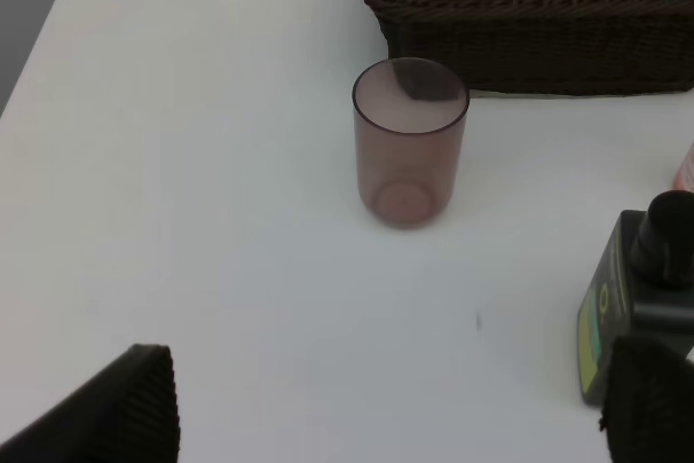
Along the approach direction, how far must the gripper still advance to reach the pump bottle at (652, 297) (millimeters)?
Around 164 mm
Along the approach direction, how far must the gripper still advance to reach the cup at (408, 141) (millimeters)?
Around 272 mm
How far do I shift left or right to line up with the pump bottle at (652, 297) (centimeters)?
12.2 cm to the right
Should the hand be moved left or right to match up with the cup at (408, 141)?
Right
